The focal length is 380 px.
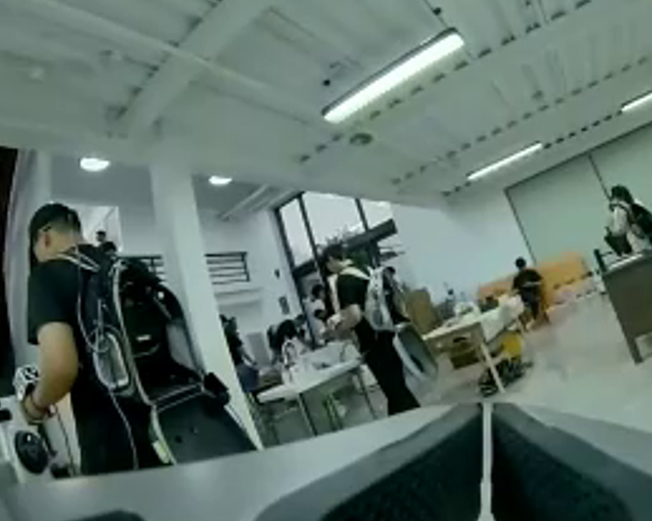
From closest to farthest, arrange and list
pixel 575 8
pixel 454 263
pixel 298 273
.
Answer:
pixel 575 8
pixel 454 263
pixel 298 273

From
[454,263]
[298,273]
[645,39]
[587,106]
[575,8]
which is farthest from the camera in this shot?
[298,273]

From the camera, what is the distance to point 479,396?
3.462 metres

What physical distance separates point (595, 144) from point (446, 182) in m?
2.136

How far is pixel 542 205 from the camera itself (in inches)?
180.13

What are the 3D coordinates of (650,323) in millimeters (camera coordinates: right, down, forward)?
(2252, 540, 2068)

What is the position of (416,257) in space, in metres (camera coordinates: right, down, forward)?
(1.257, -0.023, 5.385)

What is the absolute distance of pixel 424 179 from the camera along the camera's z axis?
190.44 inches

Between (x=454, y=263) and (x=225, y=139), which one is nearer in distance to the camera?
(x=225, y=139)

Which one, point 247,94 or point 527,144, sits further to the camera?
point 527,144

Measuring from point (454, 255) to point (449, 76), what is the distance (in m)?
2.649

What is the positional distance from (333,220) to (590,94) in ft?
13.806

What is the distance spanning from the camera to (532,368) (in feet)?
11.442

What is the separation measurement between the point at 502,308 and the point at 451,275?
1.625 meters

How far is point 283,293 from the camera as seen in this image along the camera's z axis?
640.6cm

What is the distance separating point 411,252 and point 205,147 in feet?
10.333

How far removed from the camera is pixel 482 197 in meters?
4.800

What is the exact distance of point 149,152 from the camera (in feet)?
9.702

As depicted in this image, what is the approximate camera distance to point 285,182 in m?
4.150

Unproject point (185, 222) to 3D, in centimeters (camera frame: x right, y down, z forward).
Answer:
(-104.8, -26.1, 298.6)

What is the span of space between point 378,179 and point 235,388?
3088 mm

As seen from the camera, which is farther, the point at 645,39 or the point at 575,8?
the point at 645,39

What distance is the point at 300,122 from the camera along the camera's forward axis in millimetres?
3524
